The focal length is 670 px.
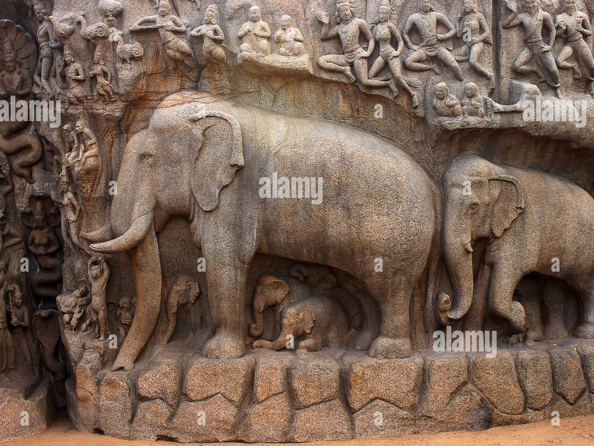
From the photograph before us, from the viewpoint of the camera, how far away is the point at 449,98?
6.19 meters

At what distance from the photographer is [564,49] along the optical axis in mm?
6441

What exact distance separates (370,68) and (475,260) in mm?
2138

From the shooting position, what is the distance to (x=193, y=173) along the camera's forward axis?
20.4 ft

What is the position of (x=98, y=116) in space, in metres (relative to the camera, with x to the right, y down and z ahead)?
(-1.90, -1.02, 6.40)

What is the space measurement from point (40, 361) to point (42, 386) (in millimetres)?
309

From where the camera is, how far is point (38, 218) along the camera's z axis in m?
7.41

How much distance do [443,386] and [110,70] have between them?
4.33 metres

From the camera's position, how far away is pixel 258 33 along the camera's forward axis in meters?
6.16

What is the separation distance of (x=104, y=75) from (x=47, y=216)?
2.04m

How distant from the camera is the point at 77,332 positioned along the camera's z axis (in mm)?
6726

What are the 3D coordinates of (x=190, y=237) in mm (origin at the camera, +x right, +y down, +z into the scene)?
(-1036, 138, 6547)

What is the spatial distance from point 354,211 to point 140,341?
244 cm

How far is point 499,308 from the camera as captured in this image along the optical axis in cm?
652

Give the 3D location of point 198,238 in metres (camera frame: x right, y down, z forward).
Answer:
(-0.93, 0.14, 6.33)

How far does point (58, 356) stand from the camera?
24.5ft

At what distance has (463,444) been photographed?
6.20 meters

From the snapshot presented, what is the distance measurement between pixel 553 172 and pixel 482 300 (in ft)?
4.87
